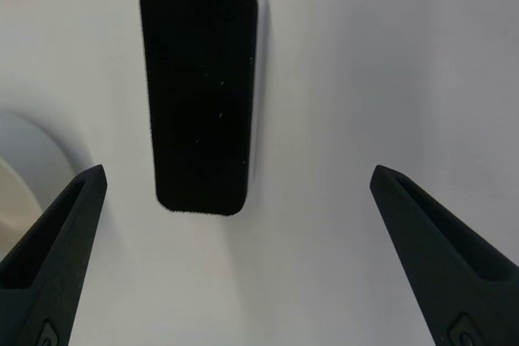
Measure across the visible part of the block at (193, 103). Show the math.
True span ≈ 6.4 cm
Opposite edges: (149, 103), (253, 103)
Span in the image = 253 − 149 = 104 px
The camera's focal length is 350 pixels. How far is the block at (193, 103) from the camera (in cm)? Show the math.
Distance from the camera = focal length × true span / span in the image = 350 × 6.4 / 104 = 21.5 cm
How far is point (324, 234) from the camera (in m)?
0.268
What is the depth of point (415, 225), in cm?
9.4
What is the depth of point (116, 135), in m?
0.255
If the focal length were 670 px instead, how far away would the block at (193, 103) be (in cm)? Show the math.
Distance from the camera = focal length × true span / span in the image = 670 × 6.4 / 104 = 41.2 cm
